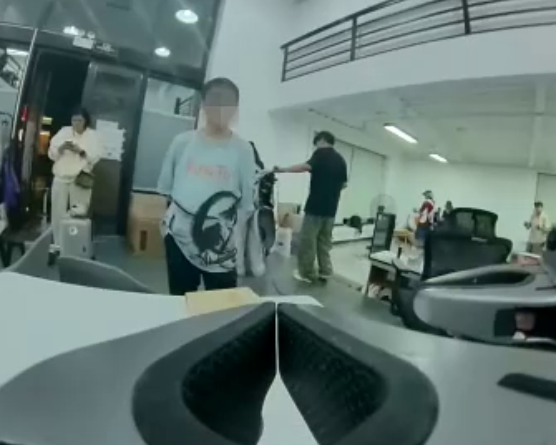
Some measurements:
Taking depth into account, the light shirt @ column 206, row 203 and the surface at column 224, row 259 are 0.28 m apart.
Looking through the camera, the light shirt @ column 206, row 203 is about 1.14 m away.
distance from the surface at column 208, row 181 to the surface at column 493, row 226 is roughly 1.51 m
